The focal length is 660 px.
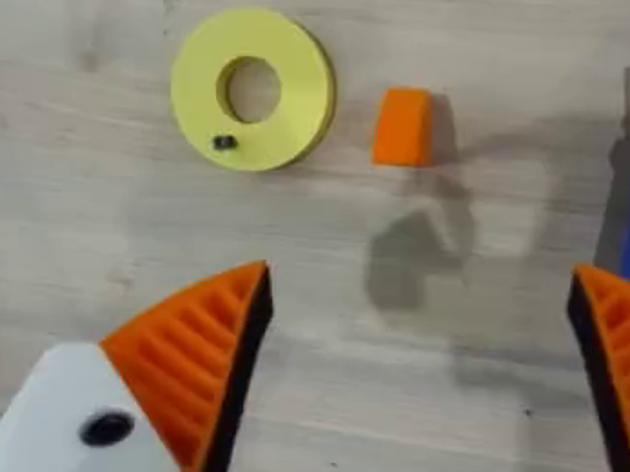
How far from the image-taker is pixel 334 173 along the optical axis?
1.259ft

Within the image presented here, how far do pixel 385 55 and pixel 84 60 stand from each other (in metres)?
0.18

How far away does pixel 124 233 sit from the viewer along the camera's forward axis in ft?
1.37

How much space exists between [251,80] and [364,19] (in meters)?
0.07

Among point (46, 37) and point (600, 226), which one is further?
point (46, 37)

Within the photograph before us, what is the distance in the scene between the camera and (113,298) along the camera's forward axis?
1.386 ft

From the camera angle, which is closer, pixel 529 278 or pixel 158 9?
pixel 529 278

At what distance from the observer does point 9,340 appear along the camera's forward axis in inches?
17.35

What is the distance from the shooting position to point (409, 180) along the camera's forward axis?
14.73 inches

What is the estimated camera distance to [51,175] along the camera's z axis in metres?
0.42

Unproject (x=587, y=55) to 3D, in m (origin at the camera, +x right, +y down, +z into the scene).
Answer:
(0.148, -0.099, 0.346)

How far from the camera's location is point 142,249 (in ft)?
1.36

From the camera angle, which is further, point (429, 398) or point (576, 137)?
point (429, 398)

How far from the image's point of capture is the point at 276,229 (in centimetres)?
39.5

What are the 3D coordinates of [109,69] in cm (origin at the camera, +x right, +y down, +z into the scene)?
(-11.8, -9.7, 40.9)

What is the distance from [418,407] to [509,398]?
0.05 m

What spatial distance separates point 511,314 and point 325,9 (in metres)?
0.20
